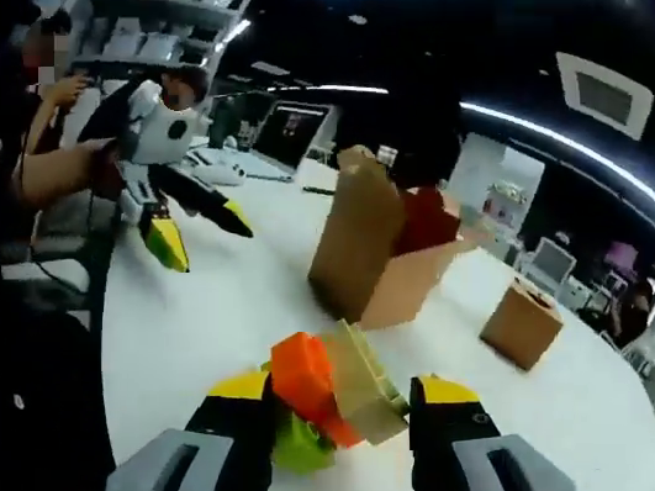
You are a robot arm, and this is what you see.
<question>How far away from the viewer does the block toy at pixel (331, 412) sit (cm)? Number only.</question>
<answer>9.0</answer>
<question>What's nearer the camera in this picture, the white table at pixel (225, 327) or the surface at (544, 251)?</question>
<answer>white table at pixel (225, 327)</answer>
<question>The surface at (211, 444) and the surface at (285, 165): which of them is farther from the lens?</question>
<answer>surface at (285, 165)</answer>
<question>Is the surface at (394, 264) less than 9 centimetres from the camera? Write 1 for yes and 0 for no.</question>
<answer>0</answer>
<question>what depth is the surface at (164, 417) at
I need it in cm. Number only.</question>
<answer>10.0</answer>
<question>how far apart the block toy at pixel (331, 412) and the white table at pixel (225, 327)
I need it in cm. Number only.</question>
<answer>12.5</answer>
